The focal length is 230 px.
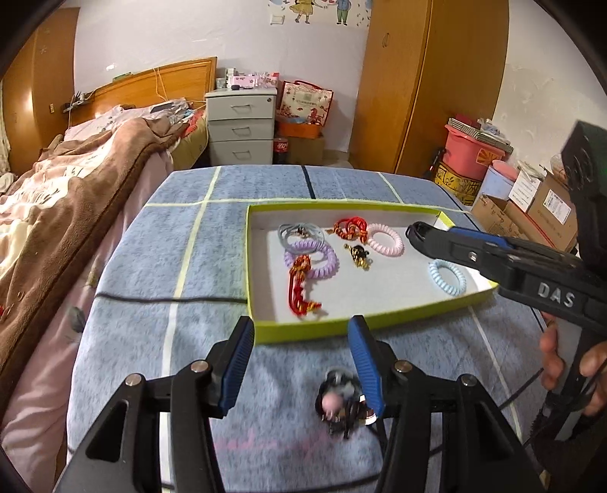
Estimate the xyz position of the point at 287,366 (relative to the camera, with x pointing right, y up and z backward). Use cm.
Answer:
(-0.9, -7.9, -16.4)

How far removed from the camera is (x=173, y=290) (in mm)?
197

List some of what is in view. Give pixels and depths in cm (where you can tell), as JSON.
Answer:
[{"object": "blue table", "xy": [159, 266], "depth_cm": 21.5}, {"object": "blurred dark trinket", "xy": [343, 408], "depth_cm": 13.1}, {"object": "pale blue coil band", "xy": [447, 277]}, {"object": "purple coil band", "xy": [311, 260]}]

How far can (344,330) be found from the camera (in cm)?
17.7

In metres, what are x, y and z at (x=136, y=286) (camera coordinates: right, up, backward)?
(-0.165, -0.026, -0.192)

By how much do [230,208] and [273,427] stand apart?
0.849ft

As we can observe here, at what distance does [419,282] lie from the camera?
235mm

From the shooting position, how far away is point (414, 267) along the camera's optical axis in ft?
0.82

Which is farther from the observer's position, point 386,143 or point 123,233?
point 386,143

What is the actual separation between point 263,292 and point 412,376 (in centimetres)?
15.7

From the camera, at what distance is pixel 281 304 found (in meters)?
0.20

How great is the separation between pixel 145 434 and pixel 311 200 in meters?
0.32

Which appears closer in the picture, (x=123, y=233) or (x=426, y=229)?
(x=426, y=229)

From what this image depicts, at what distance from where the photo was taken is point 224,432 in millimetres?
121

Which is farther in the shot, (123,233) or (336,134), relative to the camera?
(336,134)

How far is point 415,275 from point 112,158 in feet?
3.02

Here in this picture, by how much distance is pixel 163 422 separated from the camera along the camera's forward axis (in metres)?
0.12

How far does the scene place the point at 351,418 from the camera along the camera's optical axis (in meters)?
0.13
